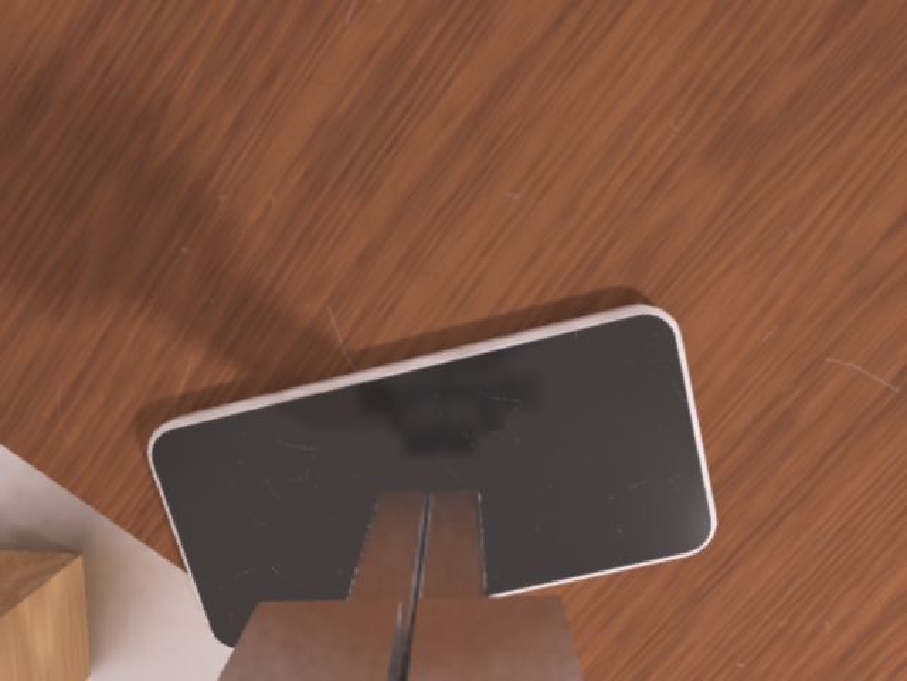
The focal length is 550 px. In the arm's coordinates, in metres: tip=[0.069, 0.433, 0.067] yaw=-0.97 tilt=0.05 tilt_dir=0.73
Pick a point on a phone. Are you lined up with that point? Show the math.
Phone: pixel (478, 416)
Going straight down, the gripper lands at: (435, 469)
Gap right in the image ≈ 0.012 m
Gap up in the image ≈ 0.015 m
Image right, in the arm's axes = (cos(yaw), sin(yaw)) = (cos(-0.97), sin(-0.97)) = (0.565, -0.825)
Image up, in the arm's axes = (-sin(yaw), cos(yaw)) = (0.825, 0.565)
Move = gap right * image right + gap up * image up = 0.012 * (0.565, -0.825) + 0.015 * (0.825, 0.565) = (0.019, -0.001) m
New position = tip + move = (0.069, 0.433) + (0.019, -0.001) = (0.088, 0.432) m
Length of the move = sqrt(0.019^2 + (-0.001)^2) = 0.019 m
Lined up (within 0.02 m)? 0.019 < 0.02, so yes
